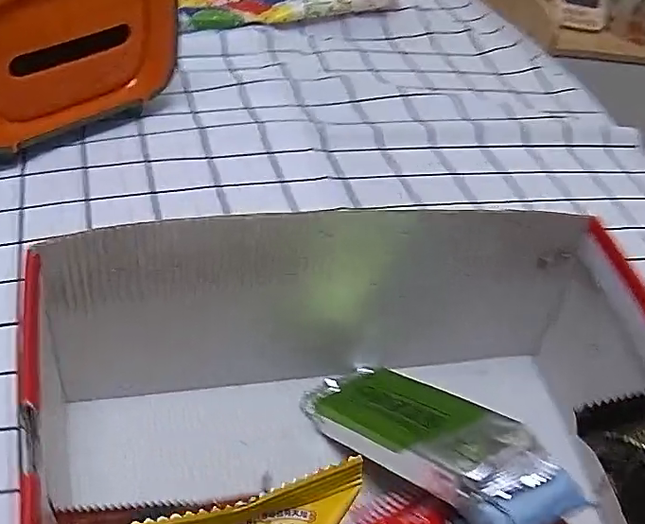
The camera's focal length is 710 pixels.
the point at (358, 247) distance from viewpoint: 33.7 cm.
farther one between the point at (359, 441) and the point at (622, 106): The point at (622, 106).
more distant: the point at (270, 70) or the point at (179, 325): The point at (270, 70).
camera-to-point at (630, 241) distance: 54.0 cm.
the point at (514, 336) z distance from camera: 40.4 cm.
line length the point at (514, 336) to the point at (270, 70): 37.6 cm.
